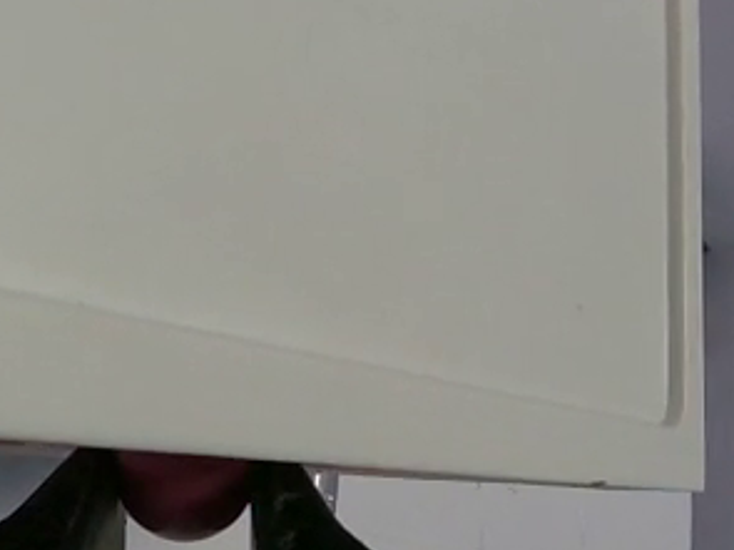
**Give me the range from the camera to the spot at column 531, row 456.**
About 12.6 cm.

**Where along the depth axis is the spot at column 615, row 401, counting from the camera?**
Its depth is about 14.5 cm.

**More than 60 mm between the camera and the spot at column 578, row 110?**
yes

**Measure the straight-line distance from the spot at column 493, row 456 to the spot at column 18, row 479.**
About 16.2 cm.

